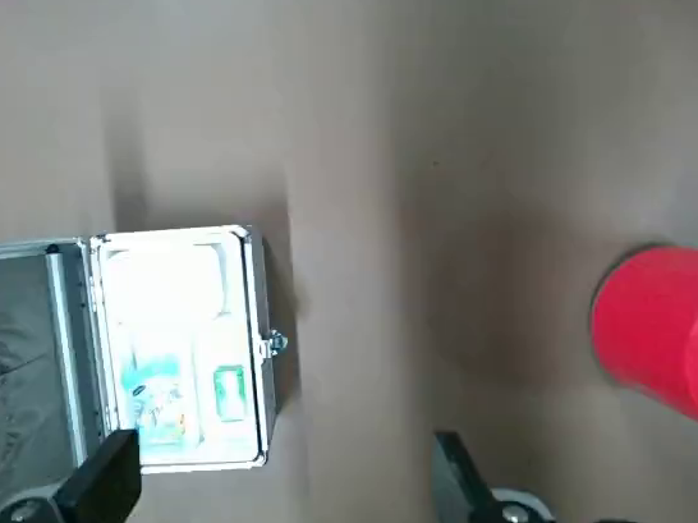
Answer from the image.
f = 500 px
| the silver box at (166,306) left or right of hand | Left. |
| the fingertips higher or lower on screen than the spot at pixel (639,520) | Higher. |
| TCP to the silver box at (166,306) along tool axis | 35.0 cm. |
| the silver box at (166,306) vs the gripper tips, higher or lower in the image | Higher. |
